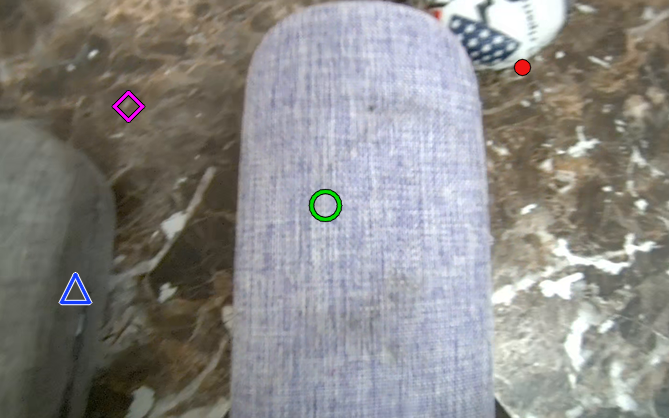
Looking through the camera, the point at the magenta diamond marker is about 5.1 in away.
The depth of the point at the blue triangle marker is 3.8 in.
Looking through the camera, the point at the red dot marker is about 5.6 in away.
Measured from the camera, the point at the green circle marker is 2.7 in away.
